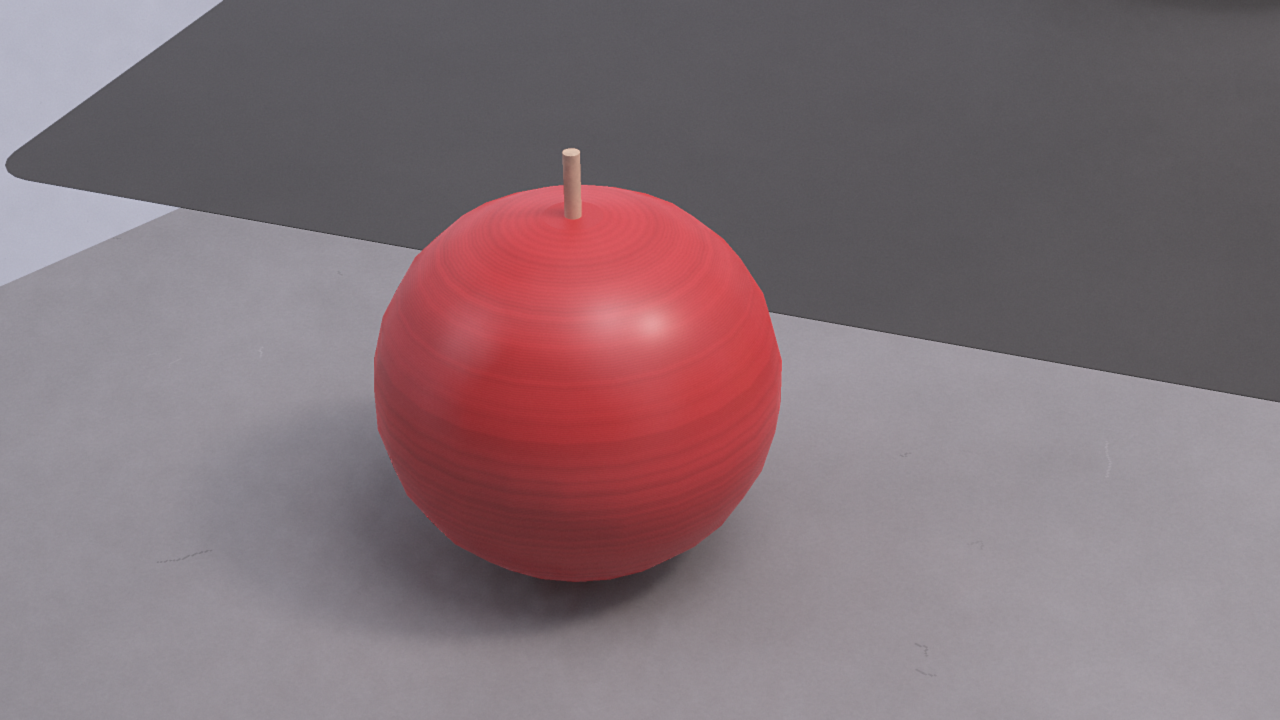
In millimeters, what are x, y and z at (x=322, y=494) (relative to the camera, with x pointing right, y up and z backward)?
(-52, -22, -339)

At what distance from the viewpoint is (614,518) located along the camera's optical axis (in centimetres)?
29.1

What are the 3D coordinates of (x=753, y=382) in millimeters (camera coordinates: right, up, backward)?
(16, -3, -298)

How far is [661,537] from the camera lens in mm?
297

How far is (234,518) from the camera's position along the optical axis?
1.094 feet

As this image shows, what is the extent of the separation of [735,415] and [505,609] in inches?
1.92

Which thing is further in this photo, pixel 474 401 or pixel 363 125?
pixel 363 125

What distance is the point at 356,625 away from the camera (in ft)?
1.018

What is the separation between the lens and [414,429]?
29.5 centimetres

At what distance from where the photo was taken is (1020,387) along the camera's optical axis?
0.364 metres

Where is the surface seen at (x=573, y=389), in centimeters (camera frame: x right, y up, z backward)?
(-0.9, -0.4, -28.4)

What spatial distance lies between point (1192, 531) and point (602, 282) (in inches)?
4.24

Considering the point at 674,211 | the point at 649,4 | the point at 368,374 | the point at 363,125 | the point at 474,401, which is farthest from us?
the point at 649,4

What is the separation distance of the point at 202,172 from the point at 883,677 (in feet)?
0.676

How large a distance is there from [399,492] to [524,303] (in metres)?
0.064

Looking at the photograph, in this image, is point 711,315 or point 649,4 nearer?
point 711,315

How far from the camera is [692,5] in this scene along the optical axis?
51.1 cm

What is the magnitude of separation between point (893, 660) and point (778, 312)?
0.326 ft

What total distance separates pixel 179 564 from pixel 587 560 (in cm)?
6.9

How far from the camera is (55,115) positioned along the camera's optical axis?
7.735 feet

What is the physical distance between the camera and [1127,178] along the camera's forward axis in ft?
1.412

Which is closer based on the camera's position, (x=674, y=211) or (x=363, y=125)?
(x=674, y=211)

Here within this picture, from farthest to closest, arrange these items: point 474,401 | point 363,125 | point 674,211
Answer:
point 363,125
point 674,211
point 474,401
